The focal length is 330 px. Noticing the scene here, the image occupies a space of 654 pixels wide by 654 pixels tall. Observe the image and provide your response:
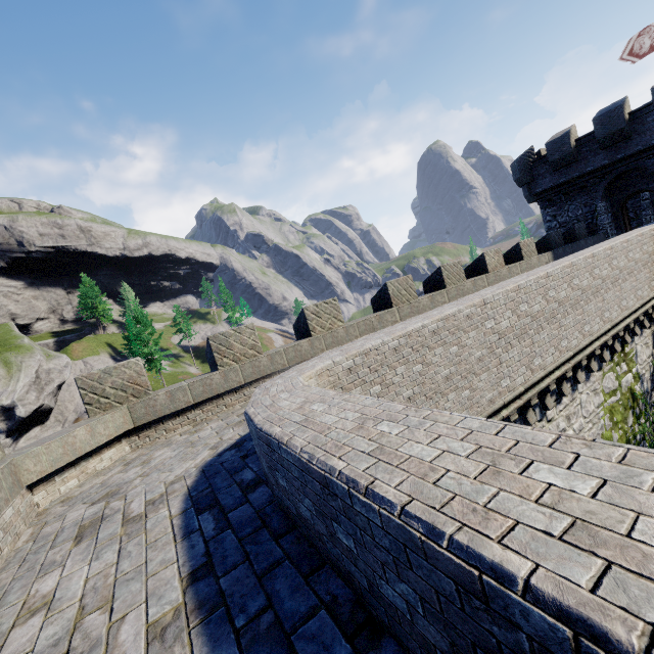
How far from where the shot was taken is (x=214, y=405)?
28.0ft

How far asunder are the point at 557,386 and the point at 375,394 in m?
7.27

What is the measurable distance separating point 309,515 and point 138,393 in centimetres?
690

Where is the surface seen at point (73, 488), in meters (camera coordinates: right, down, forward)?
(-4.84, 3.09, 6.24)

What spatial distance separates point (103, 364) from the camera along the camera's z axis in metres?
56.8

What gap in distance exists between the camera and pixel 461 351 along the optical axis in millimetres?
7258

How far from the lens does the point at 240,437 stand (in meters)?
6.21

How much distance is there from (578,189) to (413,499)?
88.5 ft

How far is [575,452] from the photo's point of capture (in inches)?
60.3

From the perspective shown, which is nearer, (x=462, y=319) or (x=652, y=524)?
(x=652, y=524)

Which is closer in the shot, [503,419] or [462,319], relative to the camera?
[462,319]

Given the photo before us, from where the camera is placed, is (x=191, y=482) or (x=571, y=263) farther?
(x=571, y=263)

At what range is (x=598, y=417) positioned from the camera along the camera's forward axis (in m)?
11.1

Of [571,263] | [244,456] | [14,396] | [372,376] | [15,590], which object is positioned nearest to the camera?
[15,590]

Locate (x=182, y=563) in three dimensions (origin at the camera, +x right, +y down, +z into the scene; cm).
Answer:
(-140, 230, 318)

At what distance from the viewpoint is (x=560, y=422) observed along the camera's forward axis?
9922 mm

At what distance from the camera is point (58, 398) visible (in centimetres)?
4903

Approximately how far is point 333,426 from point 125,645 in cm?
225

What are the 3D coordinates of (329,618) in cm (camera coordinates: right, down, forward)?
(2, 194, 218)

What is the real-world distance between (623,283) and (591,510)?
1447 centimetres

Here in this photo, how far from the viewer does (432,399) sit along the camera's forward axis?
673 cm

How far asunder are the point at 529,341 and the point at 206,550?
28.2 ft

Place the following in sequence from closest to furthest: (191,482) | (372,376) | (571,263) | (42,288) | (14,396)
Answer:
(191,482) < (372,376) < (571,263) < (14,396) < (42,288)
